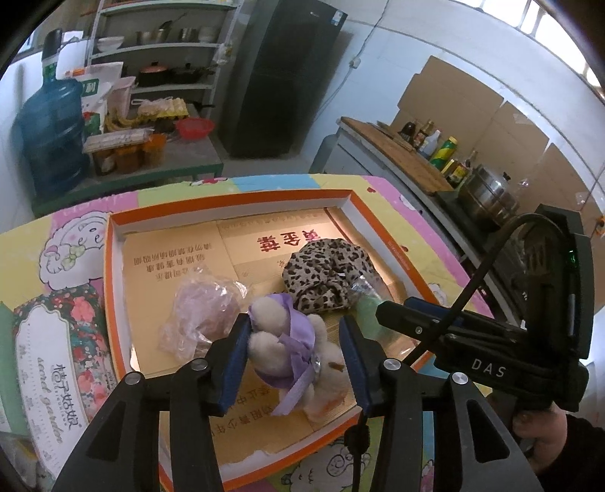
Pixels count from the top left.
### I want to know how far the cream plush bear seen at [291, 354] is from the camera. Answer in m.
about 0.109 metres

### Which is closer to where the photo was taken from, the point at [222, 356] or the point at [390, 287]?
the point at [222, 356]

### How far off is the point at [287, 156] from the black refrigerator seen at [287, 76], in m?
about 0.828 metres

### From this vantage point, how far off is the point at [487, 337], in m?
about 0.100 metres

